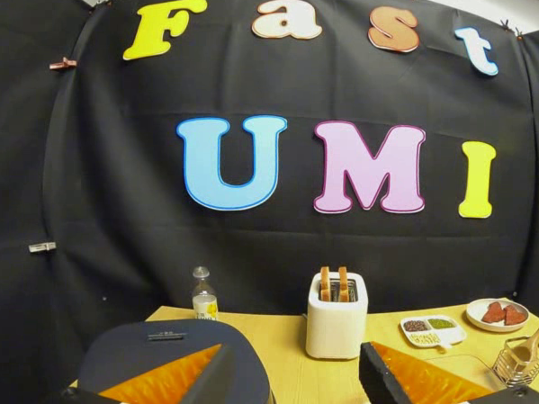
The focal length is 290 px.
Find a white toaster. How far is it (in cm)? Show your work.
Location: (336, 315)
Endpoints: (306, 314), (365, 316)
Apparent size = √((365 - 306)² + (316 - 314)²) = 59 px
Physical size ≈ 11.8 cm
Distance = focal length · physical size / apparent size = 290 · 11.8 / 59 = 58.0 cm
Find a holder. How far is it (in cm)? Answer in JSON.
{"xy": [517, 363], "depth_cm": 33.6}
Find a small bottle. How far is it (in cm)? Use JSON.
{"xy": [204, 300], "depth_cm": 67.7}
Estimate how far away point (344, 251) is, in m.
0.840
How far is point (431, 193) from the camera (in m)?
0.831
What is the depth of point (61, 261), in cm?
74.4
